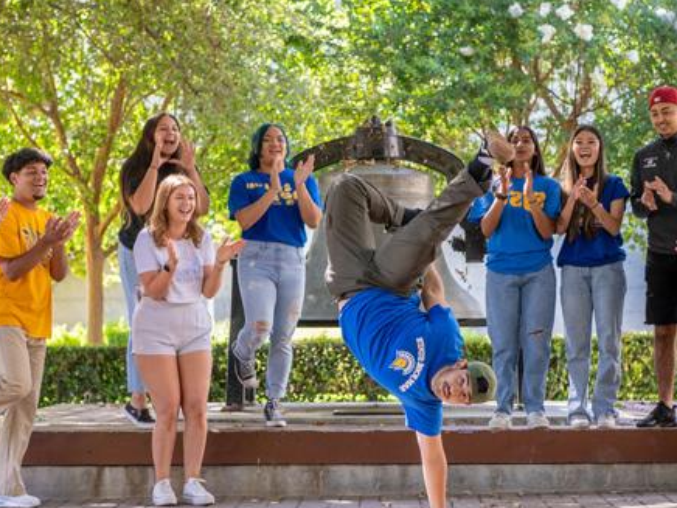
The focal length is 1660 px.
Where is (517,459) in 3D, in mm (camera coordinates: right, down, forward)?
(1076, 1230, 10021)

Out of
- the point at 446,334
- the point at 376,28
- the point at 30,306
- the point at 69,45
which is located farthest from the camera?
the point at 376,28

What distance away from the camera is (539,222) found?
33.3 feet

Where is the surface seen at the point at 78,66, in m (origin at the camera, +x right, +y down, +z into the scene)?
(-2.99, -2.16, 19.10)

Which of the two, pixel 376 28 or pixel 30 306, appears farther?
pixel 376 28

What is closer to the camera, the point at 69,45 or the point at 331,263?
the point at 331,263

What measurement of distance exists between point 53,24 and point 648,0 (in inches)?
338

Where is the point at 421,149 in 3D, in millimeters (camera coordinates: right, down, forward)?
(611, -766, 12260)

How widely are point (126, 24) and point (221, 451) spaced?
694 centimetres

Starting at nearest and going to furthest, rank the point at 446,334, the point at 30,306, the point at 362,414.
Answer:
1. the point at 446,334
2. the point at 30,306
3. the point at 362,414

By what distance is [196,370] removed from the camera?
30.6ft

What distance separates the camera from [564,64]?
76.1 feet

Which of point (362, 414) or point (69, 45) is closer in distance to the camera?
point (362, 414)

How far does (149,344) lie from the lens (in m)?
9.27

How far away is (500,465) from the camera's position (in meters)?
10.0

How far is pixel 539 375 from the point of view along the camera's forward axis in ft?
33.8

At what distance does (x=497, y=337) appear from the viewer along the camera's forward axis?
1032 centimetres

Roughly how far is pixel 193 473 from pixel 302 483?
78 centimetres

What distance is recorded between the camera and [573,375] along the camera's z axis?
1052 cm

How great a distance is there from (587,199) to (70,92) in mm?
16448

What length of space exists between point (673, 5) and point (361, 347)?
14680mm

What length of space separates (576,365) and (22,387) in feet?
11.4

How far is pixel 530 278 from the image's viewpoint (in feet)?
33.6
